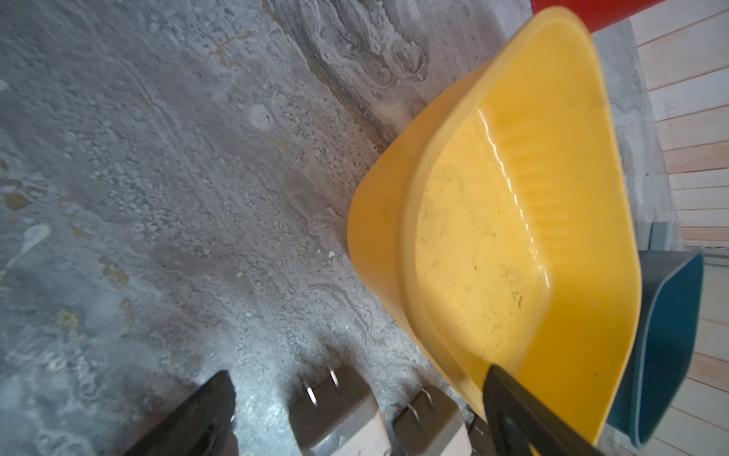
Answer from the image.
hand-frame displacement to the yellow tub at pixel <494, 189>	Right 4 inches, up 1 inch, forward 5 inches.
